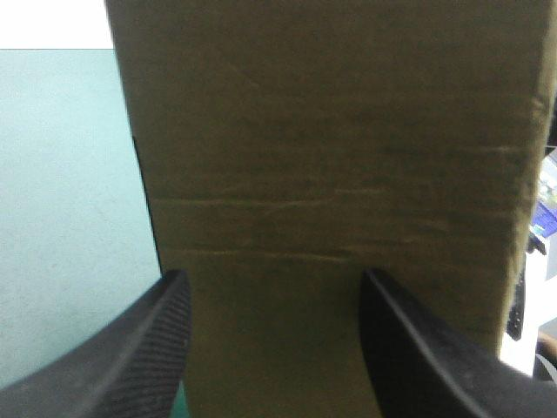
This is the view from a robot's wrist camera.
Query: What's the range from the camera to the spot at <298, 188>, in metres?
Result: 0.119 meters
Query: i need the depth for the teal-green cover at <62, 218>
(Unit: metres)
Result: 0.451 meters
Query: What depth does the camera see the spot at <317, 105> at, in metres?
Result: 0.111 meters
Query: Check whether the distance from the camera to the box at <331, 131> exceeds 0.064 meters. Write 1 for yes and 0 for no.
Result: 1
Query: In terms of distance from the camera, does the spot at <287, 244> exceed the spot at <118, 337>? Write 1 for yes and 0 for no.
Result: 1
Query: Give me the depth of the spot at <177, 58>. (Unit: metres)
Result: 0.115 meters
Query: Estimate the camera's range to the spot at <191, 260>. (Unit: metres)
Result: 0.136 meters
